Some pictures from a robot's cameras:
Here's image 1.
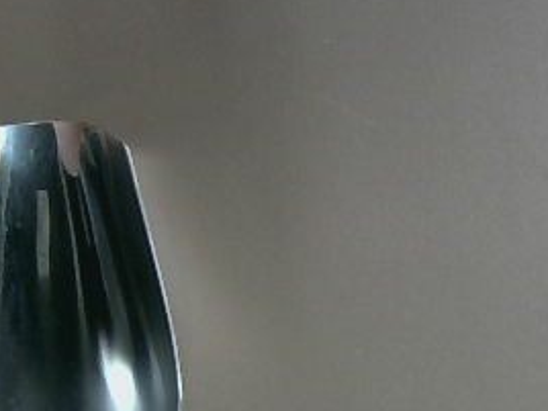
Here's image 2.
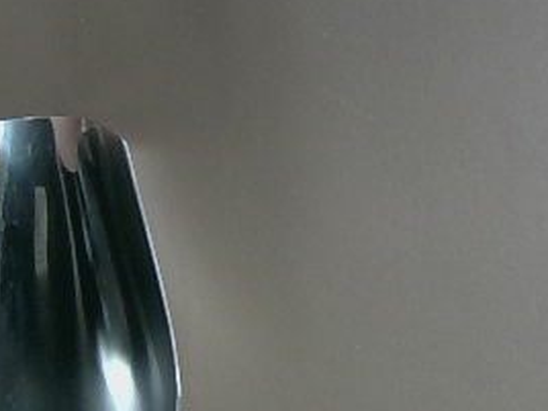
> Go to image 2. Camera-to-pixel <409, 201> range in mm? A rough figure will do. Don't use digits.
three hundred fifty millimetres
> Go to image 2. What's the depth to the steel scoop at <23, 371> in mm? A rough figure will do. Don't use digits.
three hundred twenty-six millimetres
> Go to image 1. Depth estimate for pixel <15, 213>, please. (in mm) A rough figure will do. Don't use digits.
three hundred thirty-seven millimetres
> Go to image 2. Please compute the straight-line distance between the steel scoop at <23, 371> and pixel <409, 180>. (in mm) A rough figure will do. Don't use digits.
one hundred fifty-one millimetres
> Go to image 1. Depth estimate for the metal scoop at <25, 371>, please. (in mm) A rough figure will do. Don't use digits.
three hundred twenty-eight millimetres
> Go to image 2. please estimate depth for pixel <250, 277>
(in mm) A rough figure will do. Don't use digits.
three hundred fifty-one millimetres
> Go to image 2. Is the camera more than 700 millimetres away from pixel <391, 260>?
no
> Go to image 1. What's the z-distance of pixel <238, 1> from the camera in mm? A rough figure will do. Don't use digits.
three hundred fifty-seven millimetres
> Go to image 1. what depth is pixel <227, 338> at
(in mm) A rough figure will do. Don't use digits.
three hundred fifty-two millimetres
